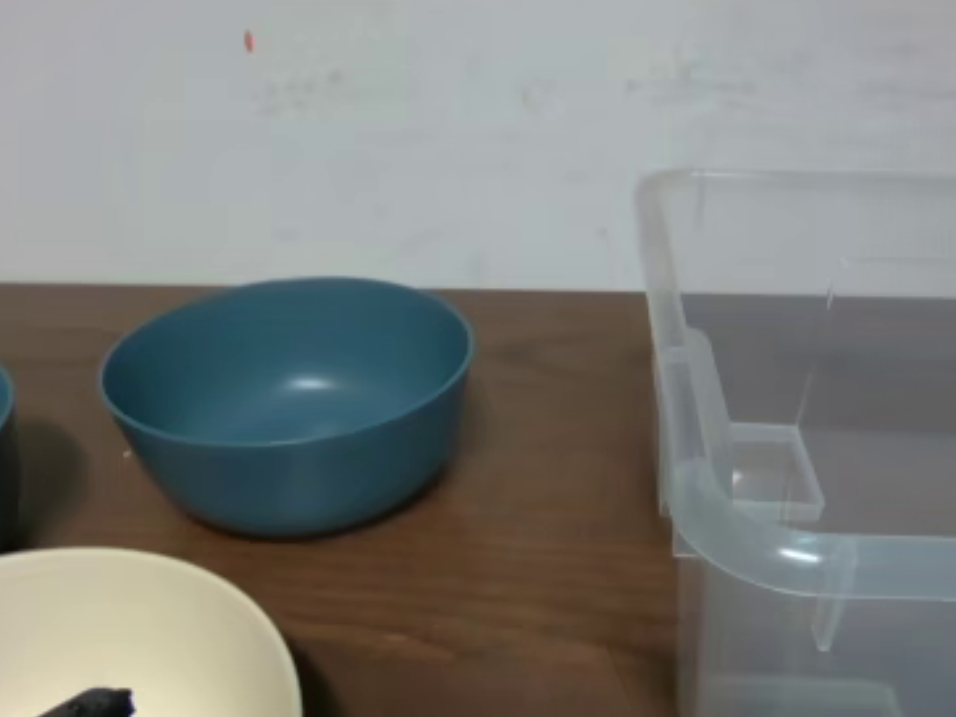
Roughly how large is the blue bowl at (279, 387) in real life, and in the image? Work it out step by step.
Actual size ≈ 14.9 cm
Edges: (108, 407), (460, 407)
Size in pixels = 460 − 108 = 352 px
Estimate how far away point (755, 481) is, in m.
0.401
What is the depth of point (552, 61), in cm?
53.1
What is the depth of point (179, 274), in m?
0.618
